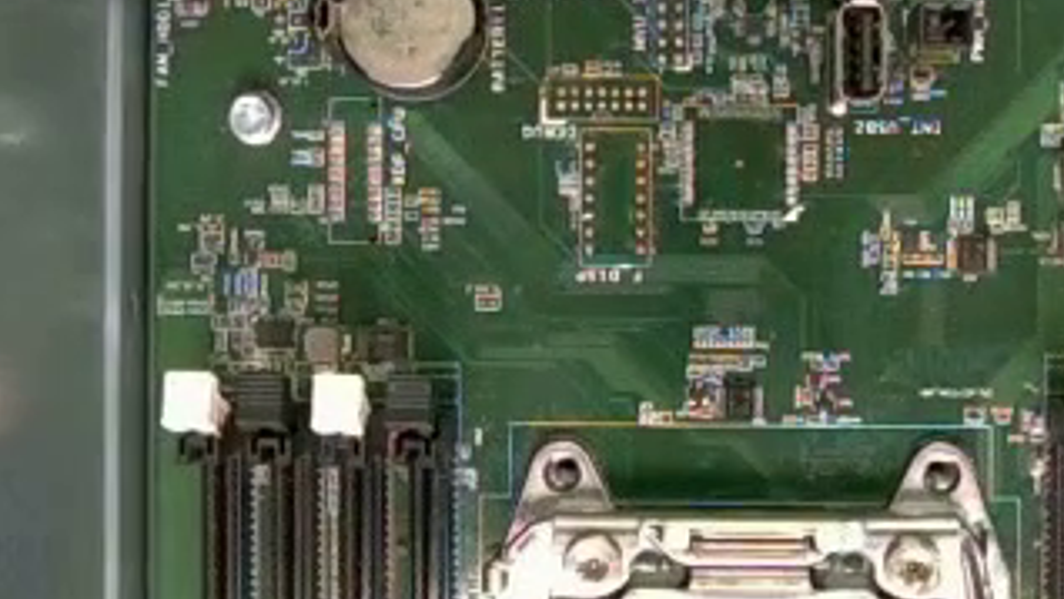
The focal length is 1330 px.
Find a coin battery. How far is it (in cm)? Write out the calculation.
Position in the image: (409, 11)
Edges: (336, 25), (483, 25)
Size in the image = 483 − 336 = 147 px
True size ≈ 2.1 cm
Distance from the camera = focal length × true size / size in the image = 1330 × 2.1 / 147 = 19.0 cm
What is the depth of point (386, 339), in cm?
19.6
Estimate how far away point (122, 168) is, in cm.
19.2
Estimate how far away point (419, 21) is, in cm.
19.1
